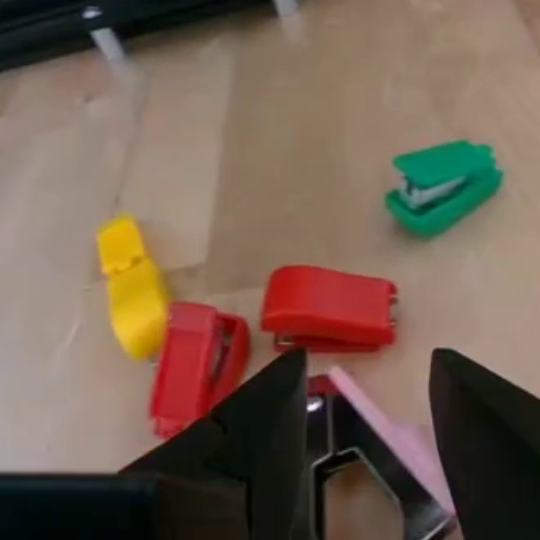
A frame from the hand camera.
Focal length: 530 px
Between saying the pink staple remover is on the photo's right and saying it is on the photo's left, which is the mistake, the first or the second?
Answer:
the second
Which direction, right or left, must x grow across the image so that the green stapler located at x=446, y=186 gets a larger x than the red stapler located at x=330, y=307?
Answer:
right
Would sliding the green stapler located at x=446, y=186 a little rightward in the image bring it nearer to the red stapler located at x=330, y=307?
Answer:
no
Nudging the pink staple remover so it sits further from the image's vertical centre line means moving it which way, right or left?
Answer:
right
